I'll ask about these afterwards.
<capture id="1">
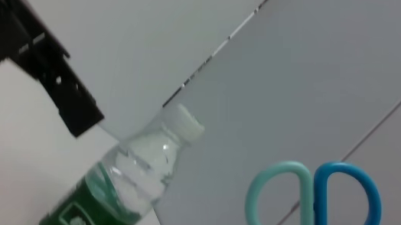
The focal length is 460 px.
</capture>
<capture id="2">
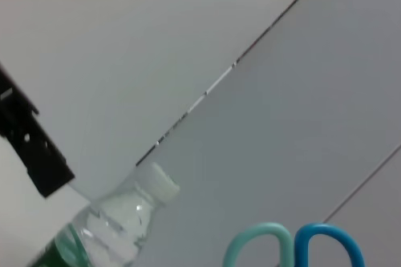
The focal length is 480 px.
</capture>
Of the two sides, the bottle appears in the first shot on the left.
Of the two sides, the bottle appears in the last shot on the left.
